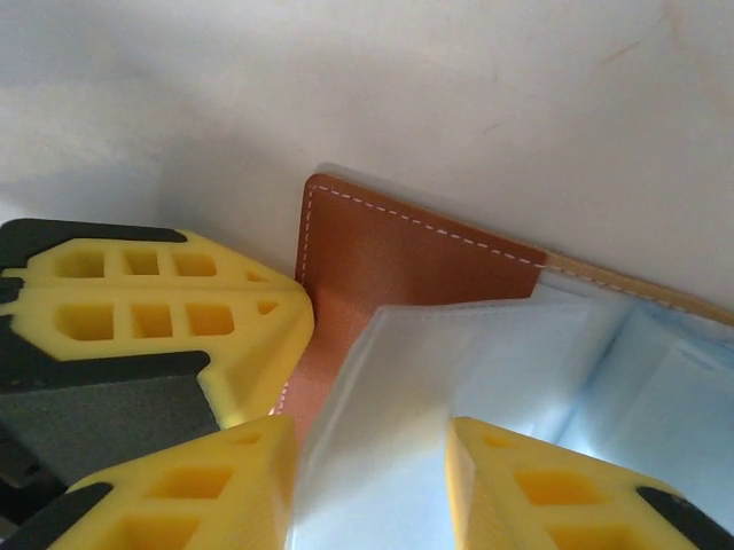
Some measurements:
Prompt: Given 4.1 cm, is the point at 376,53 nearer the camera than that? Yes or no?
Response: No.

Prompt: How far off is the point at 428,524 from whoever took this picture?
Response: 12.0 cm.

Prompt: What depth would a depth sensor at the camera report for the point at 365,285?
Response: 11.5 cm.

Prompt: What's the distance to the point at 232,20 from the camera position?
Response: 10.4 cm.

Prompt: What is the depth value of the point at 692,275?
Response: 8.6 cm.

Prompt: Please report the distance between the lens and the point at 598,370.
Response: 9.8 cm.

